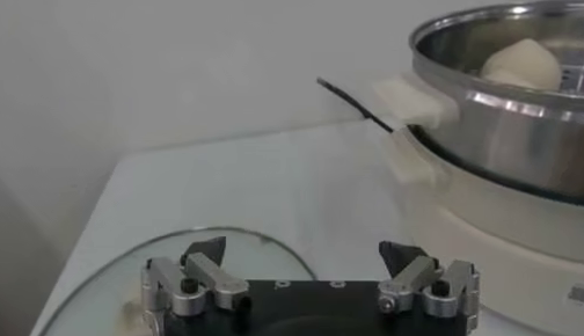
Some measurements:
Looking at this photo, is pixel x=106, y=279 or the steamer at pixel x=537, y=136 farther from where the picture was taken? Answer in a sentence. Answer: Of pixel x=106, y=279 and the steamer at pixel x=537, y=136, the camera is farther from pixel x=106, y=279.
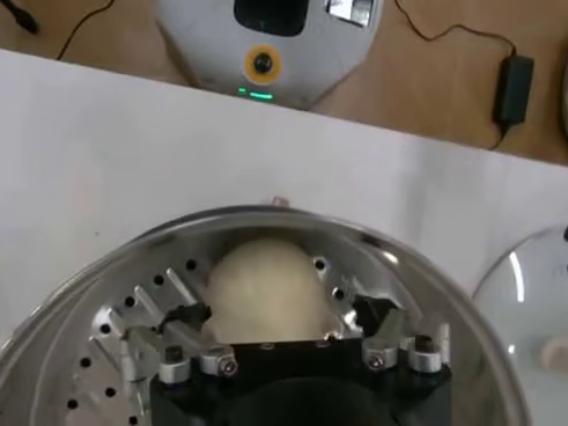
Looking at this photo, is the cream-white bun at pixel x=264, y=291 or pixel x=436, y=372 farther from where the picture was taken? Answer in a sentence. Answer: Of the cream-white bun at pixel x=264, y=291 and pixel x=436, y=372, the camera is farther from the cream-white bun at pixel x=264, y=291.
